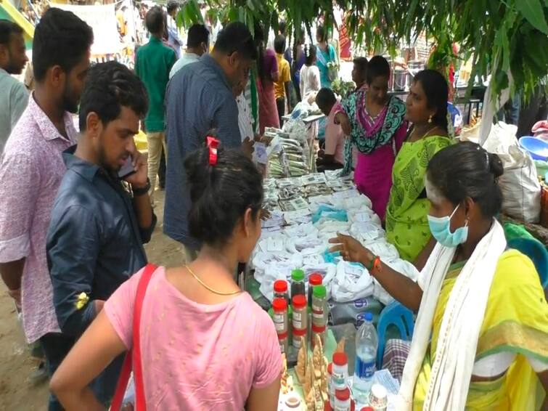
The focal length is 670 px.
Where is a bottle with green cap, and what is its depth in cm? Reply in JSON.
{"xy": [319, 306], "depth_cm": 226.3}
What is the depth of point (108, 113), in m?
1.843
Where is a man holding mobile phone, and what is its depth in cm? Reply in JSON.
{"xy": [101, 207], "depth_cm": 182.0}
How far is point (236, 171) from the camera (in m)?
1.564
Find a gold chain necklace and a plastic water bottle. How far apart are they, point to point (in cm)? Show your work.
Gold chain necklace: at (208, 287), depth ≈ 152.0 cm
Plastic water bottle: at (365, 359), depth ≈ 211.8 cm
Gap in the image plane ≈ 53.4 cm
Depth gap = 211.8 − 152.0 = 59.8 cm
Distance = √(gap in the image plane² + depth gap²) = √(53.4² + 59.8²) = 80.2 cm
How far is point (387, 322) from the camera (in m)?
2.389
